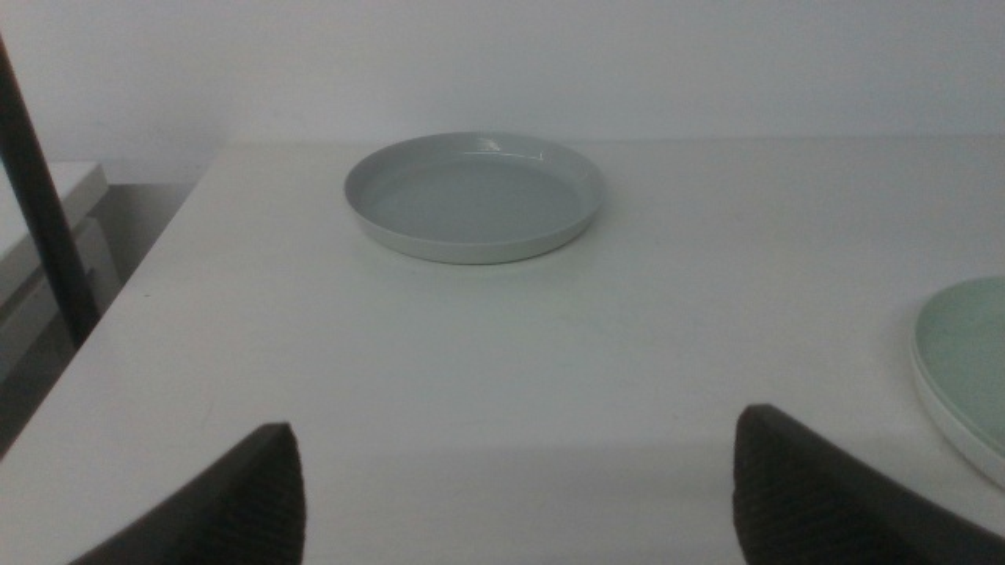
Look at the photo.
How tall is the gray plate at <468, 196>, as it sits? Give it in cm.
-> 1.9 cm
